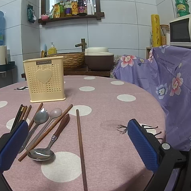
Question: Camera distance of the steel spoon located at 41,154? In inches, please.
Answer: 7.2

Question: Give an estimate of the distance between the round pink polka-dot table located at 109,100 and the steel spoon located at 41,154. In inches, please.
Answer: 11.9

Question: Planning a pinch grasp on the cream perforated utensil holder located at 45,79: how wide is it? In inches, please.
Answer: 5.1

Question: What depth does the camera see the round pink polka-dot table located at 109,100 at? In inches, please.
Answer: 16.6

